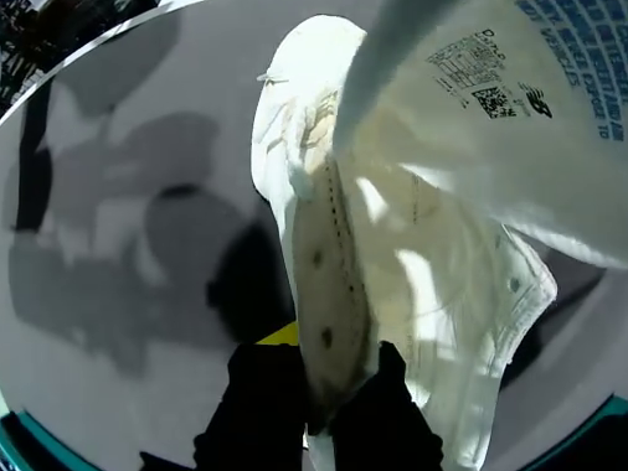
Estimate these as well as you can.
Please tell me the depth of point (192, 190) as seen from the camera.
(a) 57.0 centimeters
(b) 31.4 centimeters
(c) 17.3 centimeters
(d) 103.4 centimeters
c
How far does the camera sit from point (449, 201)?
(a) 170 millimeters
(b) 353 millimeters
a
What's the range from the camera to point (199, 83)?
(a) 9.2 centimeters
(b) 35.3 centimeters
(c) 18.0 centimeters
c
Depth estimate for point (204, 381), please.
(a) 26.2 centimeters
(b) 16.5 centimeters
b
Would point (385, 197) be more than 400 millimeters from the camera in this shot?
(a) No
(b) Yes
a
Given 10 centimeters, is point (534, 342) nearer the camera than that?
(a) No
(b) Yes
a
